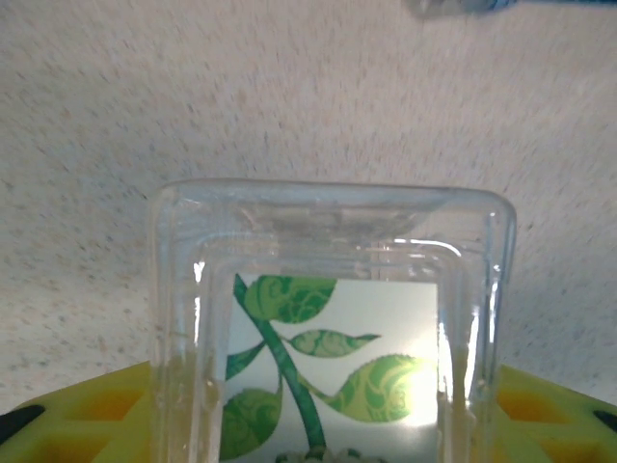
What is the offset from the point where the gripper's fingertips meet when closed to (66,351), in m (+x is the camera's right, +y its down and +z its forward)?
(-0.144, 0.037, 0.126)

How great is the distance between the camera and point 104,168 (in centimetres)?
26.2

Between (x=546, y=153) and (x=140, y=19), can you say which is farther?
(x=546, y=153)

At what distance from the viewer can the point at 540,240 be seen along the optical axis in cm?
33.0

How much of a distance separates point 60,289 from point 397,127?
0.287 m

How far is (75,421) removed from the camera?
6.2 centimetres

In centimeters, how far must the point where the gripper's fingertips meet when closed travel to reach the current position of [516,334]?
26.1

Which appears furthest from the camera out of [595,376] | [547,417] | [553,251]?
[553,251]

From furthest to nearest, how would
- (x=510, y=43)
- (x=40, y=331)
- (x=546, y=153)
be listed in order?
1. (x=510, y=43)
2. (x=546, y=153)
3. (x=40, y=331)

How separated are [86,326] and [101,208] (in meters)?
0.078

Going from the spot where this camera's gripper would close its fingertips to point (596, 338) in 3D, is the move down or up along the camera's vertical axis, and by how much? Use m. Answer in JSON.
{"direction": "down", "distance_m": 0.054}

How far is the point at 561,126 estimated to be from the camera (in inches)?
15.32

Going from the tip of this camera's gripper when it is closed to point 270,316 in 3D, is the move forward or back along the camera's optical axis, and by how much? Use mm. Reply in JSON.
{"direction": "back", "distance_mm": 47}

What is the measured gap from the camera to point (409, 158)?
1.075 feet

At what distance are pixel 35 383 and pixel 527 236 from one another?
0.376 meters

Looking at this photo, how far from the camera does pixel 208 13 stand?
0.332 m

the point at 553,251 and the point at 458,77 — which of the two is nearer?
the point at 553,251

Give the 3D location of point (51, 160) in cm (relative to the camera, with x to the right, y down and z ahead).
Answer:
(-17.6, -4.8, 25.5)

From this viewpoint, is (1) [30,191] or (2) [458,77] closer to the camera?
(1) [30,191]

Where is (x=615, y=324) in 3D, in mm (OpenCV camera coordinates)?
(263, 80, 317)

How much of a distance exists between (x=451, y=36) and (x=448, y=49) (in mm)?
21

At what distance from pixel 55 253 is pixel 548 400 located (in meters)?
0.265

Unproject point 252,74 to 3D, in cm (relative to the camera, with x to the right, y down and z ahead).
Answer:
(-4.8, -13.4, 32.0)

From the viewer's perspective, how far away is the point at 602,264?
33.7 centimetres

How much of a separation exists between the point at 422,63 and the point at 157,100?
255mm

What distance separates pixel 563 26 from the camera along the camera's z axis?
0.453 meters

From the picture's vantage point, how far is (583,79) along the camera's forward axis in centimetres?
42.6
